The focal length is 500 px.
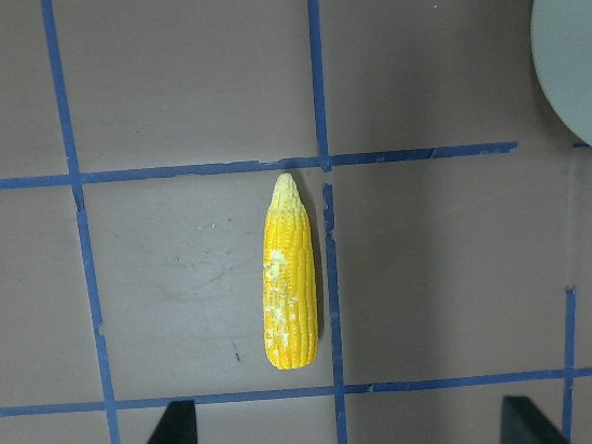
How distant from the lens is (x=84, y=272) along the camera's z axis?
0.506 m

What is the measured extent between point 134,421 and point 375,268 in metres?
0.306

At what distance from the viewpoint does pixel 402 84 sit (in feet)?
1.527

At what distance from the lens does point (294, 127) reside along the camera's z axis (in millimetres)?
476

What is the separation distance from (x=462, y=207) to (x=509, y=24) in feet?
0.568

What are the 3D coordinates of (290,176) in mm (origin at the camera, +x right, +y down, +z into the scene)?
(-5, -43, 469)

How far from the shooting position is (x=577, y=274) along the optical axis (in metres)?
0.496

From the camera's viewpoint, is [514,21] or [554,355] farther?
[554,355]

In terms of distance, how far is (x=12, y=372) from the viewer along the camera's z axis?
1.730ft

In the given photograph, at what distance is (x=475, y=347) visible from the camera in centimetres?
51.3

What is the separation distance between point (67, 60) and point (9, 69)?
55 mm

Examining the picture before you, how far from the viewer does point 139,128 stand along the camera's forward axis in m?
0.478

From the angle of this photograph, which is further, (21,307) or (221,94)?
(21,307)

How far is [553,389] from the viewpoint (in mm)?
520

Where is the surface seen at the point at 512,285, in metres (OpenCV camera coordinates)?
(0.220, 0.064, 0.500)

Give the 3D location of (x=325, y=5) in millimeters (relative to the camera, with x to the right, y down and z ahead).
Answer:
(26, -196, 454)

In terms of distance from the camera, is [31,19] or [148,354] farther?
[148,354]

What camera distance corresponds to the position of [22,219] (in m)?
0.497

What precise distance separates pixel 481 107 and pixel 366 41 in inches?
4.92

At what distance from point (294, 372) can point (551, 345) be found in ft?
0.882

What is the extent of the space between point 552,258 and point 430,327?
0.140m
